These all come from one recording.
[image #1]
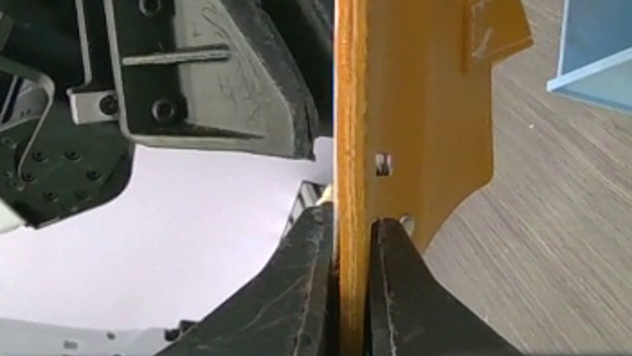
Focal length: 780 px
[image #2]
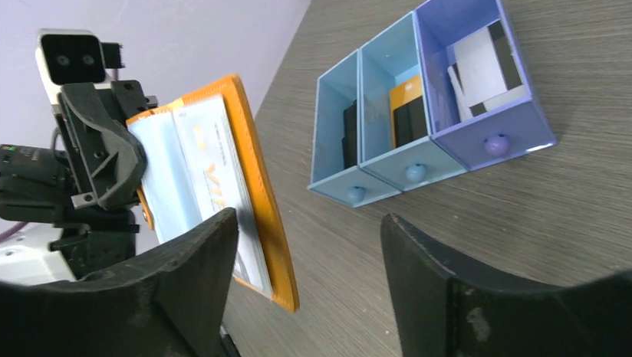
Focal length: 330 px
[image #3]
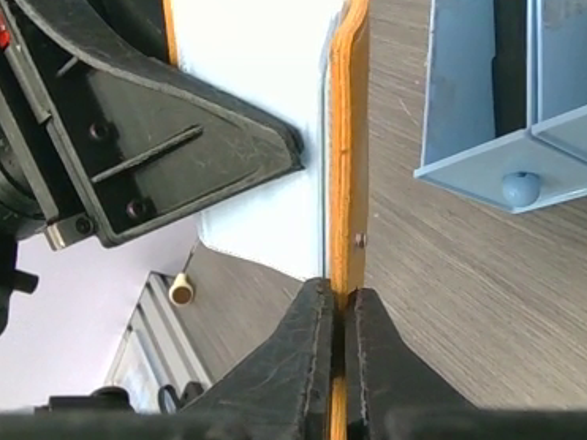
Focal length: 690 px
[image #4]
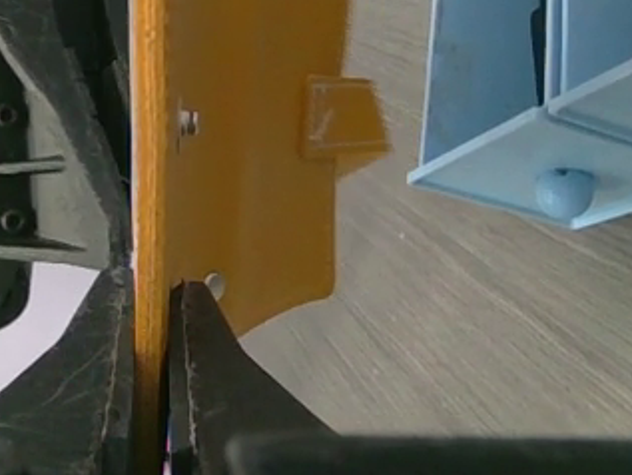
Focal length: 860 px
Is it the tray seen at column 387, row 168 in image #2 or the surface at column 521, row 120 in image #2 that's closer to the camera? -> the surface at column 521, row 120 in image #2
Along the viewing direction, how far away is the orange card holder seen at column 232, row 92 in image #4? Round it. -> 0.15 m
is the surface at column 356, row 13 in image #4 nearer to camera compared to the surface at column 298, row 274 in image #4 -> no
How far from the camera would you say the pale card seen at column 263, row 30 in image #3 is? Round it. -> 0.19 m
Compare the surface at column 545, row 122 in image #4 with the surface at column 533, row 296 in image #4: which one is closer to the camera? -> the surface at column 545, row 122 in image #4
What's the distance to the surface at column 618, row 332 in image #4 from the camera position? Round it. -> 0.33 m
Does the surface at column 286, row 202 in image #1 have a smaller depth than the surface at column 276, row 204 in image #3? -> no
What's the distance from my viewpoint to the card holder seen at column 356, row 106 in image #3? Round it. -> 0.14 m
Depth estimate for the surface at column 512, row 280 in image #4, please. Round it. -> 0.39 m
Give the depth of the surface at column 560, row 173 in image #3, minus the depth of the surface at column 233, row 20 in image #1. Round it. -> 0.14 m
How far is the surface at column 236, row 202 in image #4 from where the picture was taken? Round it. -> 0.15 m
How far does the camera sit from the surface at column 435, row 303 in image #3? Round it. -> 0.42 m
